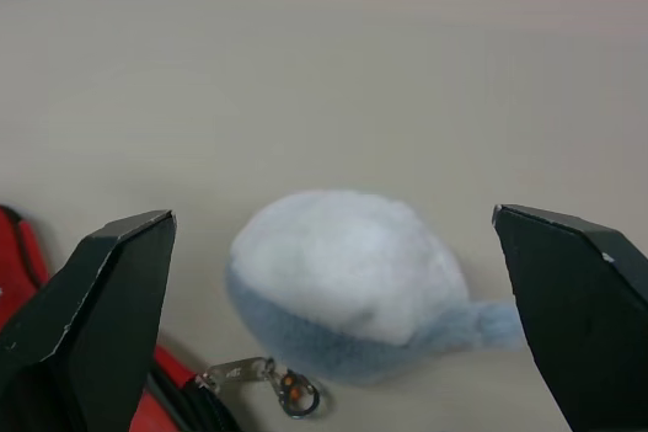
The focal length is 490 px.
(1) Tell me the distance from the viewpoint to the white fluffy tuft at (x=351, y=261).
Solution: 0.143 m
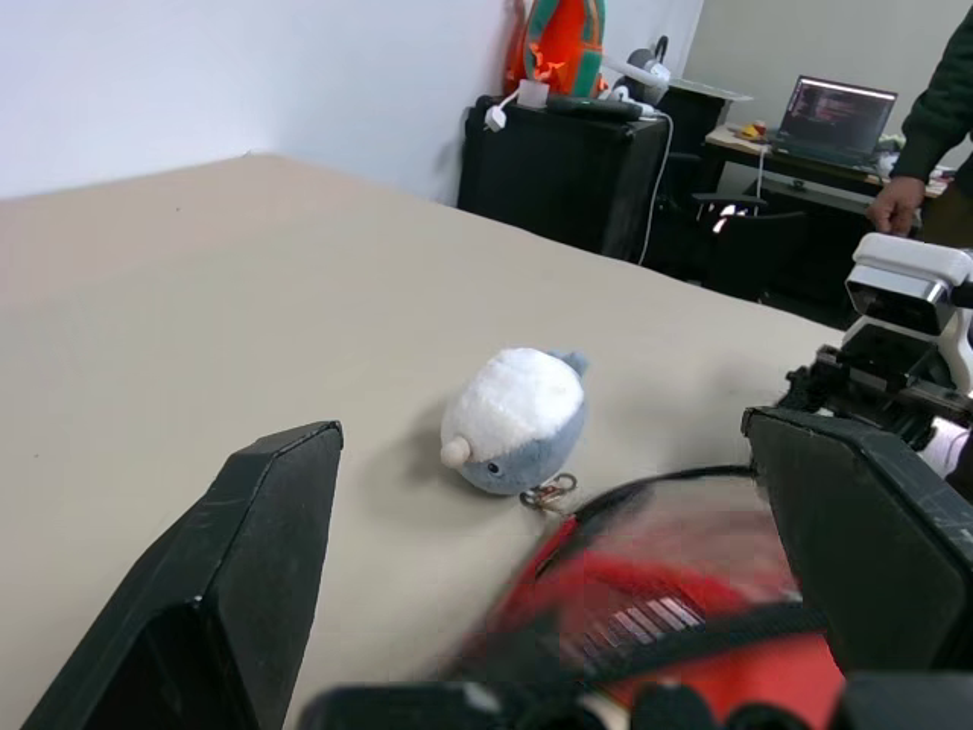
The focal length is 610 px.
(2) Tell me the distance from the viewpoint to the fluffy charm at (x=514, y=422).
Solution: 0.278 m
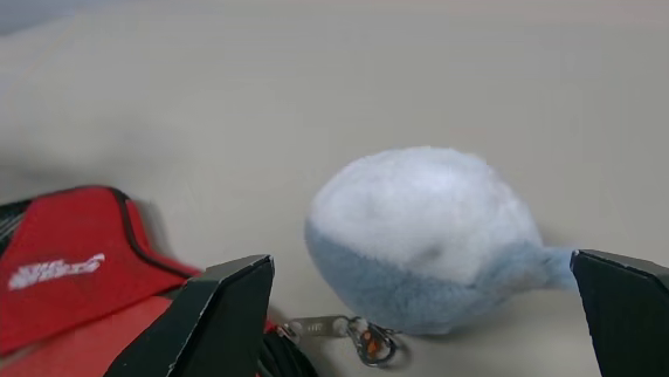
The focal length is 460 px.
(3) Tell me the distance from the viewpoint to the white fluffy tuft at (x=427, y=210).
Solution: 0.135 m
